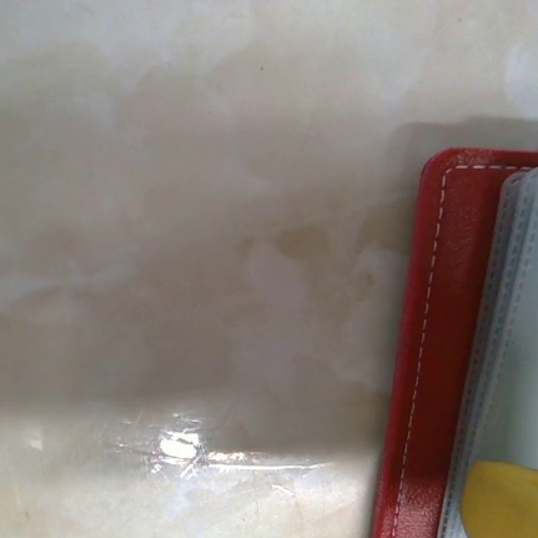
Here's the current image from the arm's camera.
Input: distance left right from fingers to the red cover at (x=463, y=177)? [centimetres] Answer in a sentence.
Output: The arm's lateral step to align the jaws with the red cover at (x=463, y=177) is 4.2 cm right.
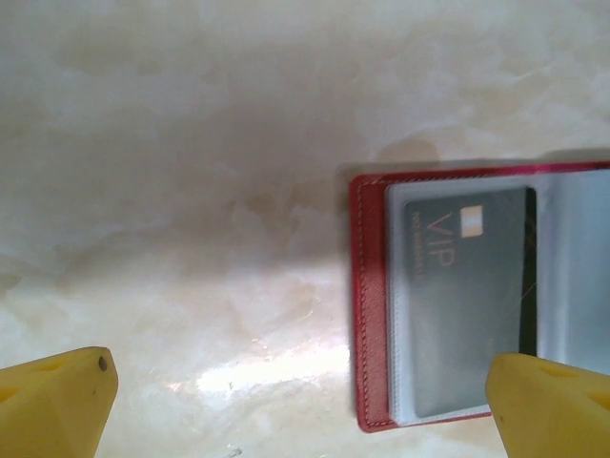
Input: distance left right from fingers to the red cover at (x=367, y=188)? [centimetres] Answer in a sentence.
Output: The arm's lateral step to align the jaws with the red cover at (x=367, y=188) is 2.4 cm right.
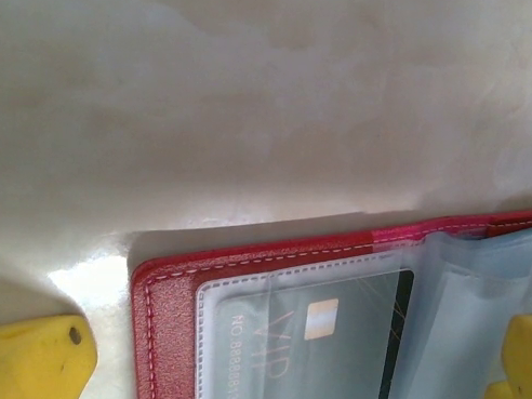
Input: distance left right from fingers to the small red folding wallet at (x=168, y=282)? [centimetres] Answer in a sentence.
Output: The arm's lateral step to align the jaws with the small red folding wallet at (x=168, y=282) is 2.7 cm left.
